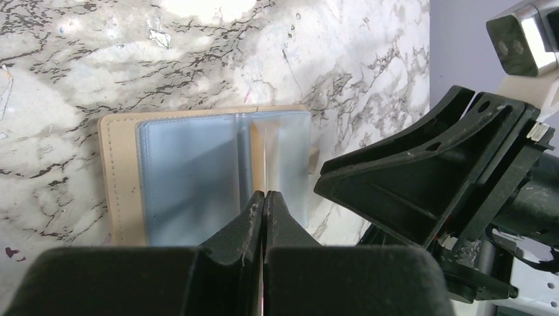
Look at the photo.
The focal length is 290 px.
Q: Now determine: the spot at pixel column 441, row 59 or the spot at pixel column 230, row 94, which is farther from the camera?
A: the spot at pixel column 441, row 59
Q: From this vantage point, how far off is the spot at pixel column 322, row 137? Spell it out.
A: two hundred seventy-five millimetres
Q: Compare the depth of the spot at pixel column 497, row 201 and the spot at pixel column 416, row 33; which is closer to the camera?
A: the spot at pixel column 497, row 201
Q: If you measured straight from the spot at pixel column 518, row 76 to the spot at pixel column 322, row 137 with a ruler, what would you get? Spell it out.
A: one hundred fifty millimetres
Q: Can you tell if the spot at pixel column 518, row 76 is more than 80 millimetres away from the camera?
A: yep
Q: If you measured straight from the spot at pixel column 230, row 94 to the spot at pixel column 505, row 27 with a ruler, what would you get? Spell it out.
A: one hundred seventy-five millimetres
